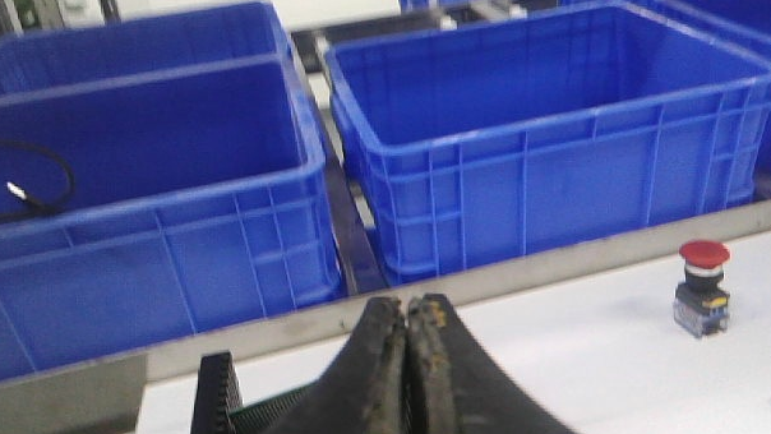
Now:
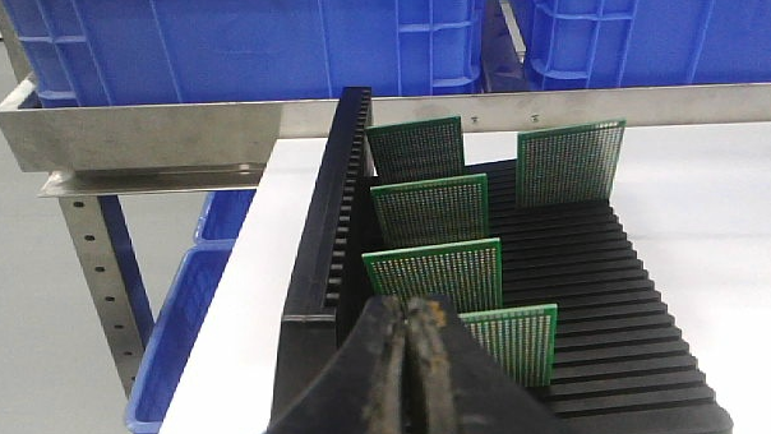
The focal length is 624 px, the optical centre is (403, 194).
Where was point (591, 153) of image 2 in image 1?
hidden
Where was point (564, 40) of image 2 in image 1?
[408, 239]
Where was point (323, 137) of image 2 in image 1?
[194, 372]
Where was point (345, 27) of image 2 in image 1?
[199, 269]
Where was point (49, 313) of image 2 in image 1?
out of view
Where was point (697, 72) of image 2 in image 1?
[527, 243]
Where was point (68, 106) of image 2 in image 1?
out of view
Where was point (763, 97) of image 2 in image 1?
[588, 253]
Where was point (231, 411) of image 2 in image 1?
out of view
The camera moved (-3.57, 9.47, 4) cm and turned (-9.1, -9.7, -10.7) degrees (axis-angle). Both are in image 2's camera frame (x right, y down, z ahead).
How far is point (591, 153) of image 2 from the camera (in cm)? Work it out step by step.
In image 1: hidden, so can't triangulate
Depth by eye ≈ 37.6 cm
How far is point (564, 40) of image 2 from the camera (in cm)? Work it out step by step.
In image 1: (408, 239)
Lens distortion: small
Without the rotation = (408, 239) rotated by (9.1, 9.7, 10.7) degrees = (515, 150)
Disparity in y = 150 − 40 = 110 px
Pixels from centre = 150 − 194 = -44 px
Depth = (focal length × move down − pixels from centre × move ahead) / disparity = (624 × 9.47 − (-44) × 4) / 110 = (5909.28 − (-176)) / 110 = 6085.28 / 110 = 55.3 cm
